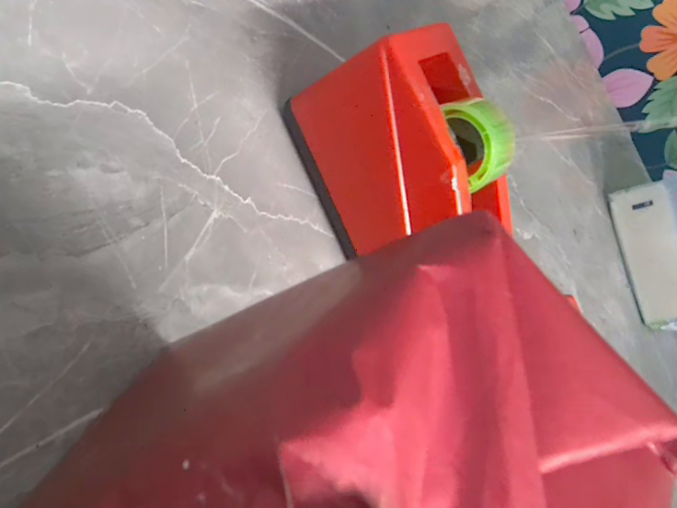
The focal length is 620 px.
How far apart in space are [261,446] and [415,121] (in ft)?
0.649

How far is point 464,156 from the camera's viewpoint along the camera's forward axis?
29.3 centimetres

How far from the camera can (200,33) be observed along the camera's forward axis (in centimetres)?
28.2

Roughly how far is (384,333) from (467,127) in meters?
0.191

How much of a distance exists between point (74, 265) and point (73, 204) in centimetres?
2.2

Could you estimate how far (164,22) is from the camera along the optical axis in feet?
0.876

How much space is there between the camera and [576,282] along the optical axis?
49.3cm

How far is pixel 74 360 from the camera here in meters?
0.198

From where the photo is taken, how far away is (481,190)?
0.321 meters

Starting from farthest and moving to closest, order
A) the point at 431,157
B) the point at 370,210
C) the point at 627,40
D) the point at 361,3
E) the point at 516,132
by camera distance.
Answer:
the point at 627,40 > the point at 516,132 > the point at 361,3 > the point at 370,210 > the point at 431,157

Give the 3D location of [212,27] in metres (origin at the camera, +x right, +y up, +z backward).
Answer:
(-0.063, 0.104, -0.291)

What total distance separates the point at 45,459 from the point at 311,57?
23.9cm

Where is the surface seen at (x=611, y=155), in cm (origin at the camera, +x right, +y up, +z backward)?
(22.7, 8.5, -61.8)

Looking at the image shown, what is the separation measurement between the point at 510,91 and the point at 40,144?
390 mm

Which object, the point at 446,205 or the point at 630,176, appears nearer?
the point at 446,205

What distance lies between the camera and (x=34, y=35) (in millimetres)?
215

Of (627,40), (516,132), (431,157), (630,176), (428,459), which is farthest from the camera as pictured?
(627,40)

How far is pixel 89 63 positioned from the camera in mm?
232

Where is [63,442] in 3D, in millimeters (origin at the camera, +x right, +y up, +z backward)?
(-90, -57, -189)

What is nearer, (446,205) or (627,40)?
(446,205)

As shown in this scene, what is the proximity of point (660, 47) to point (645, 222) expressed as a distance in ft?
0.763

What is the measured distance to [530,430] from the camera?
4.88 inches

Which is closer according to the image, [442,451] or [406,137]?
[442,451]
